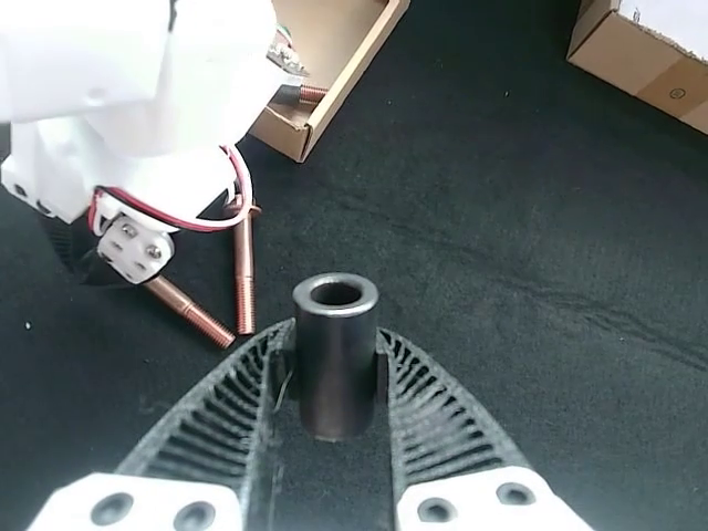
Query: please estimate depth for the point at (321, 336)
Result: Seen from the camera, the point at (321, 336) lies at a depth of 4.6 inches.
Query: How far apart are the point at (453, 242) and the point at (163, 50) in real space, point to point?
Result: Between the point at (453, 242) and the point at (163, 50), the distance is 9.7 inches.
Query: What is the direct line distance between the point at (425, 229) and the point at (630, 323)?
Result: The direct distance between the point at (425, 229) and the point at (630, 323) works out to 6.1 inches.
Query: I need to know which of the point at (132, 426) and the point at (453, 242) is farther from the camera.
Result: Looking at the point at (132, 426) and the point at (453, 242), the one further back is the point at (453, 242).
